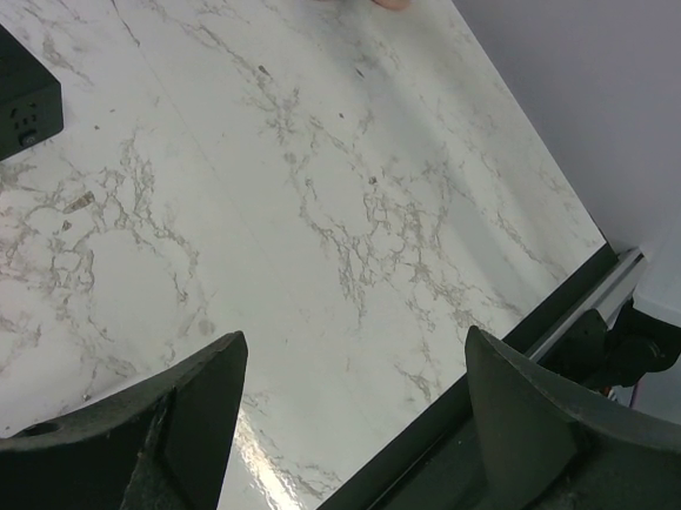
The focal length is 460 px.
Question: If a plan requires the black cube adapter located at (19, 102) to be right of the gripper in the camera view, is that requirement met?
Answer: no

Question: Suppose the black cube adapter located at (19, 102) is slid to the left in the camera's view while the gripper stays still. Relative to the gripper, is the black cube adapter located at (19, 102) moving toward it or away from it?
Answer: away from it

